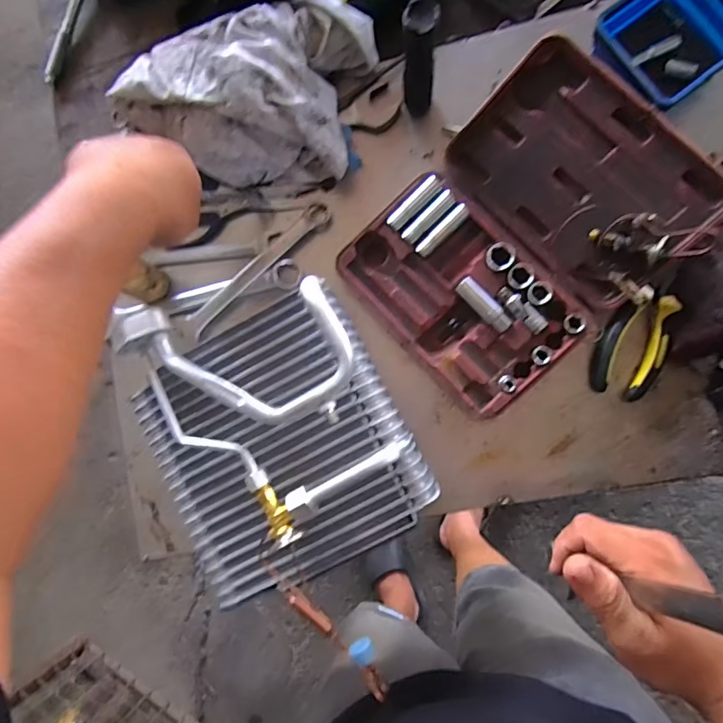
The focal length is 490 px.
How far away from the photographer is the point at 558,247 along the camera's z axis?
19.88 inches

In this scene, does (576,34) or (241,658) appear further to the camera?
(241,658)

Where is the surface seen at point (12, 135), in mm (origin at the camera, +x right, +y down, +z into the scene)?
(-1098, -710, 1507)

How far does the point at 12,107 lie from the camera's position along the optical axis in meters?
1.465

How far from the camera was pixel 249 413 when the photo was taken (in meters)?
0.431

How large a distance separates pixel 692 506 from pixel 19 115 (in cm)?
216.6

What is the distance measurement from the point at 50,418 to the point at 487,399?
1.266 feet

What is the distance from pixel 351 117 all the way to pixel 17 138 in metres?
1.511

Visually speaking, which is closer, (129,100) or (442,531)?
(129,100)

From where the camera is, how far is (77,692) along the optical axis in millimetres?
1142

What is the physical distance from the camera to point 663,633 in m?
0.306

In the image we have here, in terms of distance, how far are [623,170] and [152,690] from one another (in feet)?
5.047

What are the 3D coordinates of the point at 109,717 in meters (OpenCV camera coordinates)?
(-0.600, 0.848, 1.129)

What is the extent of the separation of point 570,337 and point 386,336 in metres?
0.185

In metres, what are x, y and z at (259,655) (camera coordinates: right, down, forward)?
(-0.276, 0.790, 1.299)

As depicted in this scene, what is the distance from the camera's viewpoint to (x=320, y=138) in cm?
50.1

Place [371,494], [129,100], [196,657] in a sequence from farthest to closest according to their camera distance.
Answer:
1. [196,657]
2. [129,100]
3. [371,494]

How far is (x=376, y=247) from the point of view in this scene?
531 mm

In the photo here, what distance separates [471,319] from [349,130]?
9.66 inches

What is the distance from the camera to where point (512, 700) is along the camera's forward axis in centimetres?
37.9

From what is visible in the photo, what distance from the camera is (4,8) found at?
1.483m

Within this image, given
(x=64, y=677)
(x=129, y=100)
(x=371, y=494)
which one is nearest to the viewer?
(x=371, y=494)

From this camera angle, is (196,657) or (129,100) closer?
(129,100)
